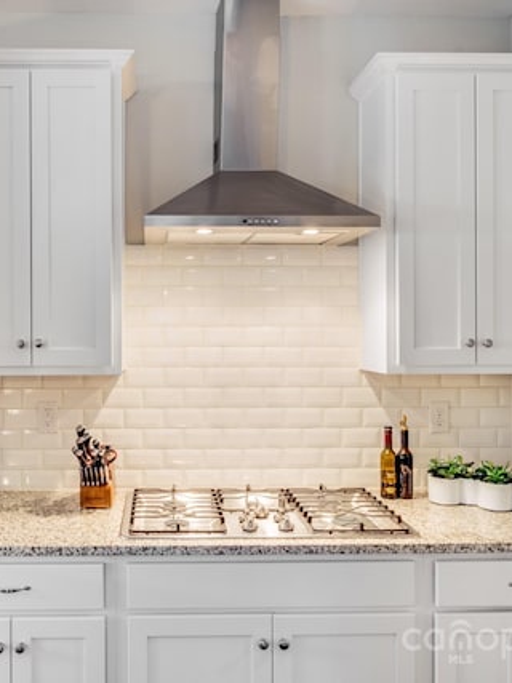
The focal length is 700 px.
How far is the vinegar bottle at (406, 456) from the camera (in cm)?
265.2
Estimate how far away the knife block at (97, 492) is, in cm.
249.4
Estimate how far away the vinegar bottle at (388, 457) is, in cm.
265.4
